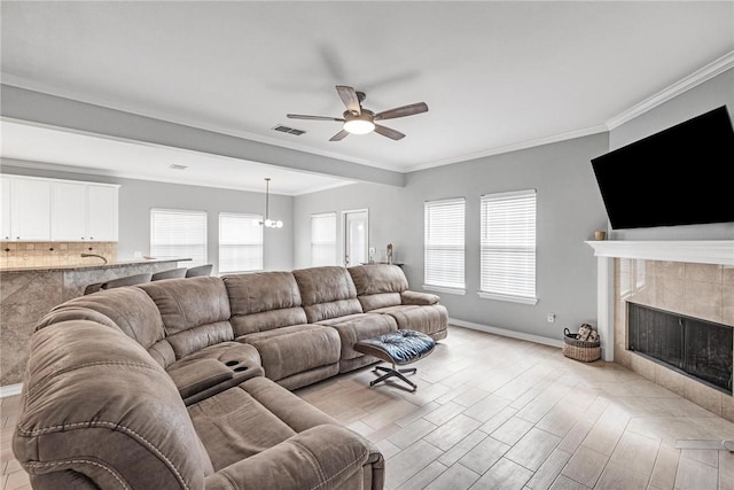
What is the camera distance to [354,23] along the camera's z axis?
2184mm

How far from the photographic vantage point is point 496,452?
2260 millimetres

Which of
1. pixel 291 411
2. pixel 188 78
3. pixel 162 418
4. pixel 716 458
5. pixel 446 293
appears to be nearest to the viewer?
pixel 162 418

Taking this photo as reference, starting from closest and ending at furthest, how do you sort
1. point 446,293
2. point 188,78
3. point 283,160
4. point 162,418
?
point 162,418, point 188,78, point 283,160, point 446,293

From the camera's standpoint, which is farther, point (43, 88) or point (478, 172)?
point (478, 172)

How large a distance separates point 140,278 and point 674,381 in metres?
5.07

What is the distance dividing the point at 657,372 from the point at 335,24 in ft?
13.6

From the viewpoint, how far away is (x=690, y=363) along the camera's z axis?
9.94 ft

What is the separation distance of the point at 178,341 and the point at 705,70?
4622 mm

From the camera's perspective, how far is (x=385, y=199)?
6707 mm

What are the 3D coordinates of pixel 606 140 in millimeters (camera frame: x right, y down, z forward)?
(2761, -1205, 3982)

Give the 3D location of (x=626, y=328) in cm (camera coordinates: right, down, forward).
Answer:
(284, 91, 377)

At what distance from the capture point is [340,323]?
12.1 ft

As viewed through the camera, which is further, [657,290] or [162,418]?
[657,290]

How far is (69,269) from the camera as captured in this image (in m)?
3.24

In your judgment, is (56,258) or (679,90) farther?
(56,258)

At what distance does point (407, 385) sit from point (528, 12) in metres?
3.04

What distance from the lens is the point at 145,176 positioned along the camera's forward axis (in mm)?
6645

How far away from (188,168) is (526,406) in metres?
6.11

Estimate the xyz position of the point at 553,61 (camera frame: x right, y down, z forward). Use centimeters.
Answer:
(142, -140, 263)

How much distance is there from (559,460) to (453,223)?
12.6 feet

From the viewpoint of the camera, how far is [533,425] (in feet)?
8.46

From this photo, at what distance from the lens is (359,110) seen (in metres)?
2.91
